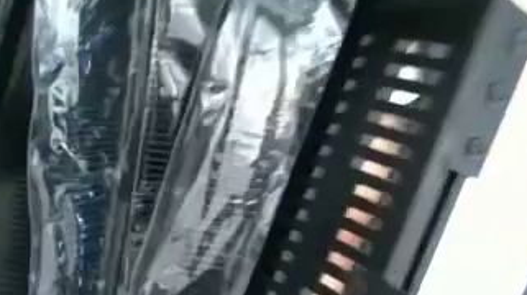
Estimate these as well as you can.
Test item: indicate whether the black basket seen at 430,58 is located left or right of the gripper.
Going by the photo, right.

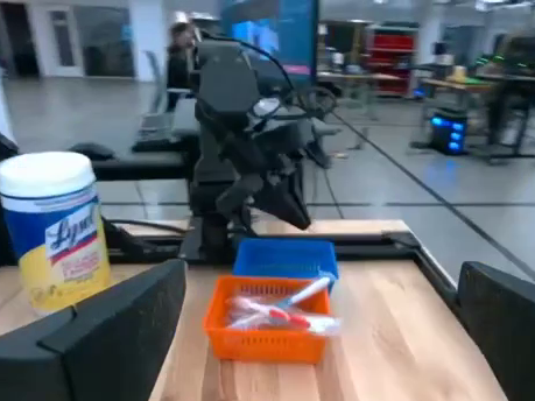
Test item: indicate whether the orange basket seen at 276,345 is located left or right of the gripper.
Going by the photo, left.

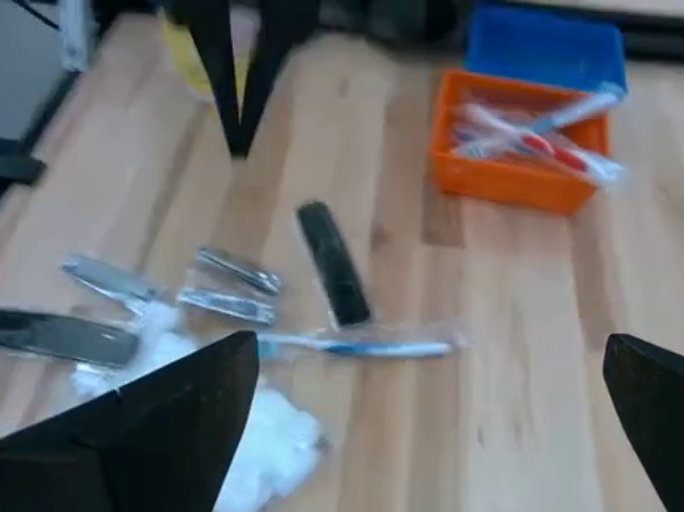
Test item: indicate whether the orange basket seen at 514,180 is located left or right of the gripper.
Going by the photo, right.

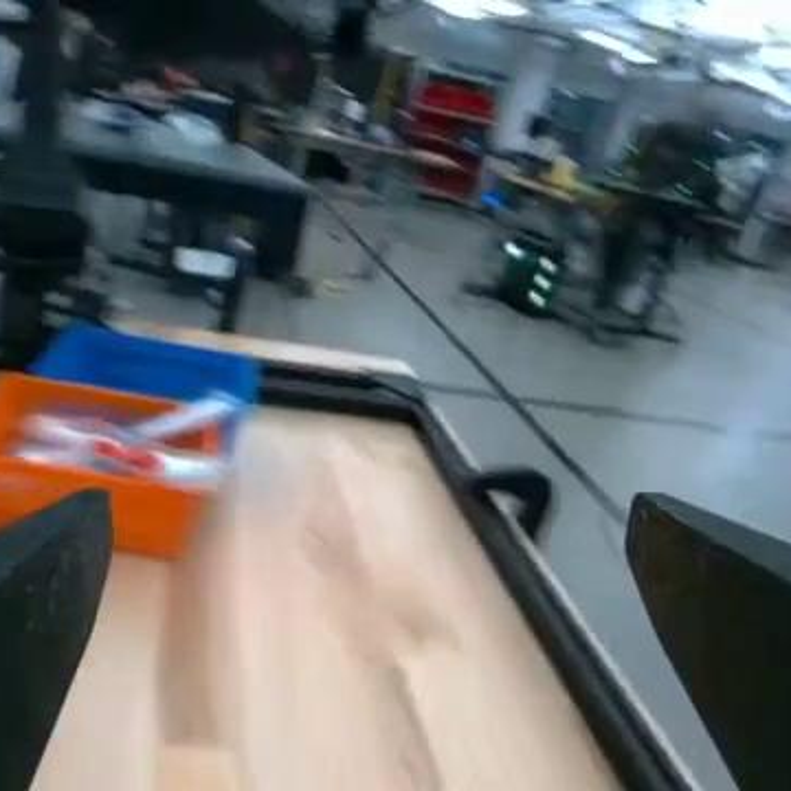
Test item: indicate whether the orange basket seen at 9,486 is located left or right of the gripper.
Going by the photo, left.

